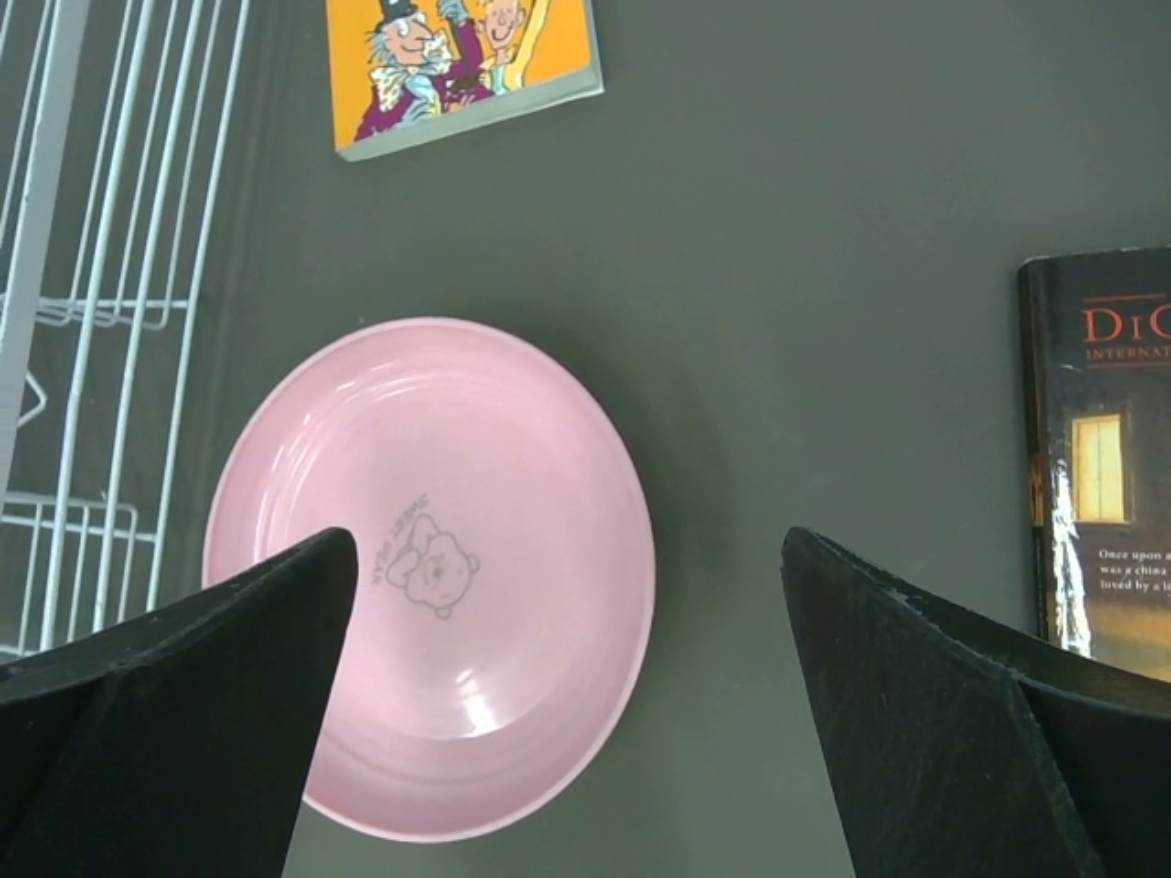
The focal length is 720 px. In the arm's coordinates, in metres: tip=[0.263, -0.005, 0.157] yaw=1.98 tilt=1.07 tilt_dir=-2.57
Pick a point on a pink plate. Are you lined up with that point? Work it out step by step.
Pink plate: pixel (478, 476)
Going straight down, the gripper lands at: (657, 553)
Error right in the picture ≈ -0.078 m
Error up in the picture ≈ 0.033 m
Picture right, in the arm's axes = (cos(yaw), sin(yaw)) = (cos(1.98), sin(1.98)) = (-0.398, 0.917)
Picture up, in the arm's axes = (-sin(yaw), cos(yaw)) = (-0.917, -0.398)
Move = error right × picture right + error up × picture up = -0.078 × (-0.398, 0.917) + 0.033 × (-0.917, -0.398) = (0.001, -0.085) m
Target = tip + move = (0.263, -0.005) + (0.001, -0.085) = (0.264, -0.090) m
Length of the move = √(0.001² + (-0.085)²) = 0.085 m
Lined up (within 0.02 m)? 0.085 ≥ 0.02, so no
